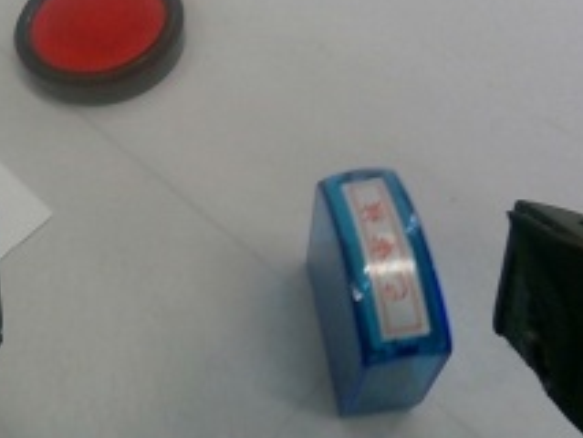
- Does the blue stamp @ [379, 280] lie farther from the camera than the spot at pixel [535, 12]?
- Nope.
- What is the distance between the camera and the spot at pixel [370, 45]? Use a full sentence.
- The distance from the camera to the spot at pixel [370, 45] is 24.1 cm.
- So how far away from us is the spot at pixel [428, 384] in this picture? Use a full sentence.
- The camera sees the spot at pixel [428, 384] at a depth of 15.1 cm.
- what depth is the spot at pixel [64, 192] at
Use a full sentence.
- The spot at pixel [64, 192] lies at roughly 20.3 cm from the camera.
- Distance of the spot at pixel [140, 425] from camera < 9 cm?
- Nope.
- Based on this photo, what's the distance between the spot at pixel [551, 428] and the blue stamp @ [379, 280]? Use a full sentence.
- A straight line from the spot at pixel [551, 428] to the blue stamp @ [379, 280] would be 8.1 cm long.
